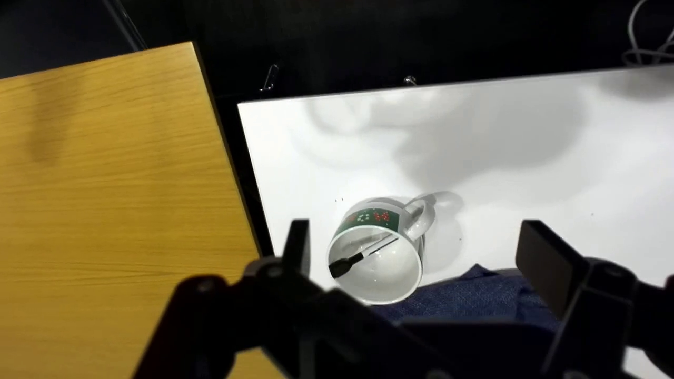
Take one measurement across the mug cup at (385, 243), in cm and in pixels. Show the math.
Real span ~ 10.8 cm
Endpoints: (335, 231), (423, 253)
Span in pixels = sqrt((423 - 335)**2 + (253 - 231)**2) = 91 px
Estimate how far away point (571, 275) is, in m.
0.124
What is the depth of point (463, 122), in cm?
46.1
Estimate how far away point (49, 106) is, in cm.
58.1
